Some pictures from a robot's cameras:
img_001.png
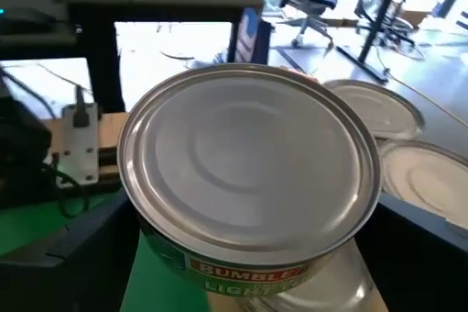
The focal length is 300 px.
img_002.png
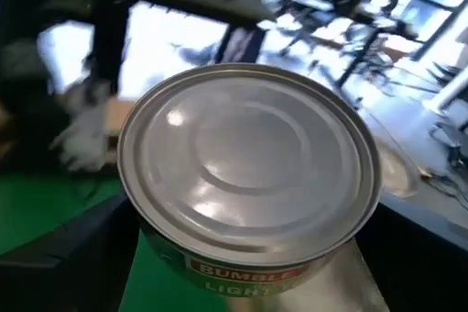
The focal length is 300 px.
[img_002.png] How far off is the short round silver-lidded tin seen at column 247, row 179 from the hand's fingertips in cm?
It's 2.3 centimetres.
